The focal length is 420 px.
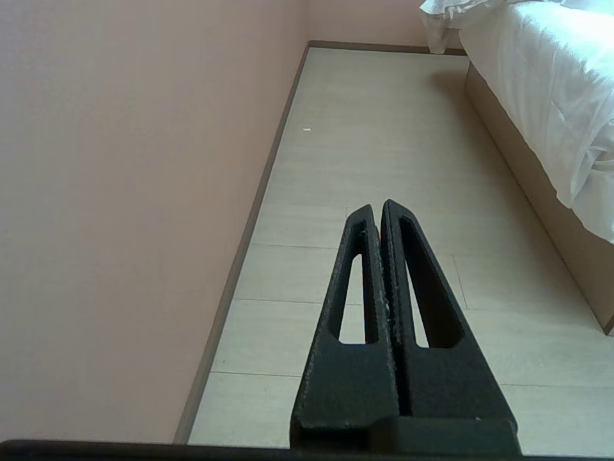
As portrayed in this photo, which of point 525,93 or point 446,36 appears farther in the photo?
point 446,36

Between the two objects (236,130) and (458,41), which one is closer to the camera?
(236,130)

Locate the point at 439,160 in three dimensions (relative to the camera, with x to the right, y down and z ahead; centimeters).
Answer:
(49.0, -25.9, 150.8)

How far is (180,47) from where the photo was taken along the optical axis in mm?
650

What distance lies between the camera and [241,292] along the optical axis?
1006mm

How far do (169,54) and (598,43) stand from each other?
0.772 meters

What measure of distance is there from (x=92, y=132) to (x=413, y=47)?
258.9 cm

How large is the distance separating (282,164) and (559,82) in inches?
35.47

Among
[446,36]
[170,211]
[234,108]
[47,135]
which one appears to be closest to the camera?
[47,135]

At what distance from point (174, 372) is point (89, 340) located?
0.261m

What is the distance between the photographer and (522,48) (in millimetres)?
1021

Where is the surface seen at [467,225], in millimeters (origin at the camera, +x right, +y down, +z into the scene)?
(476, -14, 1205)

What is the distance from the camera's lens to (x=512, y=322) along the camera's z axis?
0.921 metres

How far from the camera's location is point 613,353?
0.846 metres

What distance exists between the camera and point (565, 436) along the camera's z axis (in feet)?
2.353

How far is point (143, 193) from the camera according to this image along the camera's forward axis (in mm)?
551

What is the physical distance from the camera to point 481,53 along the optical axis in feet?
4.616

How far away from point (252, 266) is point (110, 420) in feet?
2.005

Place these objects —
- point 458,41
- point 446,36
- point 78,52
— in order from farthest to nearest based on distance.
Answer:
1. point 458,41
2. point 446,36
3. point 78,52

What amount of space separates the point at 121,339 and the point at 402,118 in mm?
1557

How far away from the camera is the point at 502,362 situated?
0.842 metres

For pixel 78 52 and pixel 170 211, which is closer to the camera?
pixel 78 52

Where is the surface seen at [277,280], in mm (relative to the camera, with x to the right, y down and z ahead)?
(-72, 123, 1039)
